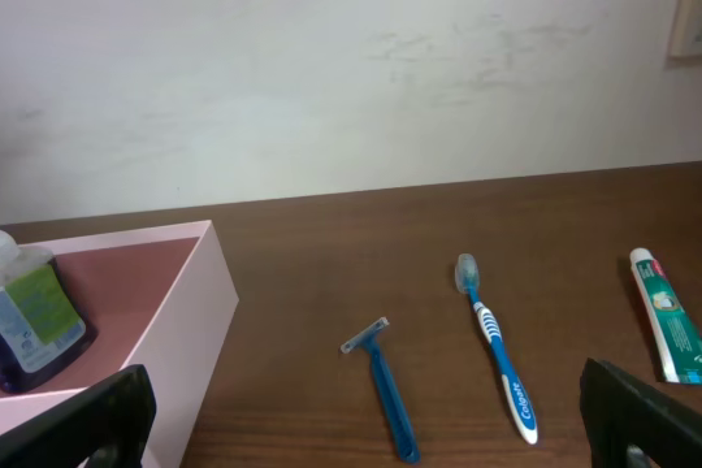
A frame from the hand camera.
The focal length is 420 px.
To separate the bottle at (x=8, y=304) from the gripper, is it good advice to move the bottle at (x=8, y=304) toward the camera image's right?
No
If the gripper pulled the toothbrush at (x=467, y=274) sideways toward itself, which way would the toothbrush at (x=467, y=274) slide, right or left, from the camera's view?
Left
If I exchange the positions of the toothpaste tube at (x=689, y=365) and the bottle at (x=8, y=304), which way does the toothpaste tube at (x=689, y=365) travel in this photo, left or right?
Left
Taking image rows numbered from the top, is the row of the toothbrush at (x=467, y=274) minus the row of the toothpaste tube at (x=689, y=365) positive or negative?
Negative
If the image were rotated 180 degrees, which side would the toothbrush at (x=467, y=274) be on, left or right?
Left
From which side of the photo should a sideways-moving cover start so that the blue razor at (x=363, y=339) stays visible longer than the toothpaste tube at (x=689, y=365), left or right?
Right
